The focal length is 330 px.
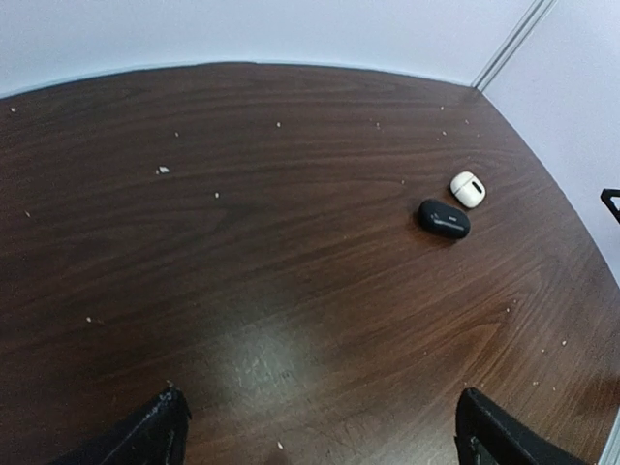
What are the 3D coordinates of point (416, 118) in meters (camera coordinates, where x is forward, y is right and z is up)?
(0.463, 0.150, 0.191)

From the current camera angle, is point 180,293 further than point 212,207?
No

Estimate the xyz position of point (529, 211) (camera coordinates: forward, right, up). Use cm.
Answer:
(45.8, 34.7, 5.1)

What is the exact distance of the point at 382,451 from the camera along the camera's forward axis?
0.20 meters

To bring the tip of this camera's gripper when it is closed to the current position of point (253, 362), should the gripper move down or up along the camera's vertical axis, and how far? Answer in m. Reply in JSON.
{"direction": "down", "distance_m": 0.029}

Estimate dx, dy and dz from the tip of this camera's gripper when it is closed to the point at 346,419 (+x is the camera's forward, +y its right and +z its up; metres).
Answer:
(0.115, 0.019, -0.073)

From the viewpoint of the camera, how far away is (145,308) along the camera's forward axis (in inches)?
7.88

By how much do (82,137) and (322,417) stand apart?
0.32 m

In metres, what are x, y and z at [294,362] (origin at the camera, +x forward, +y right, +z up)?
(0.218, -0.017, -0.084)

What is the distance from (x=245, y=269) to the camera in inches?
9.55

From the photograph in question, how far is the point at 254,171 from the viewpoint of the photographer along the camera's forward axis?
295 mm

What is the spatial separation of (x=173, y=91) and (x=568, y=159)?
0.80 m

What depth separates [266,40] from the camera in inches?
15.75

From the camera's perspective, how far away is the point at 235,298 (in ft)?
0.75

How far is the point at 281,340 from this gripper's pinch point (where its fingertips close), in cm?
13.5

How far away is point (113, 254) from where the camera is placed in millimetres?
209

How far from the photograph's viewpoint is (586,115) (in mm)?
526

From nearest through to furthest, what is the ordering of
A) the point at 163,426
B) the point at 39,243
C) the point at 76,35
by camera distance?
the point at 163,426 → the point at 39,243 → the point at 76,35

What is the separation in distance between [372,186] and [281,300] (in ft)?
0.55

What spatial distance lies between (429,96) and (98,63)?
532mm

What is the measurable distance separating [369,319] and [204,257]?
139 millimetres

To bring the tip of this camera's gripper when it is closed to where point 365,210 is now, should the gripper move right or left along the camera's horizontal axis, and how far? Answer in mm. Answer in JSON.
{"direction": "right", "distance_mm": 45}

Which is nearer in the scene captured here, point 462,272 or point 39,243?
point 39,243

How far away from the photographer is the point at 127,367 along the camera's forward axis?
17.6 cm

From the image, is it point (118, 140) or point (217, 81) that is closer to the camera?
point (118, 140)

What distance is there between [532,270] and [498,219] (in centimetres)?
8.6

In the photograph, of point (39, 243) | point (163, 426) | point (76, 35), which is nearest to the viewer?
point (163, 426)
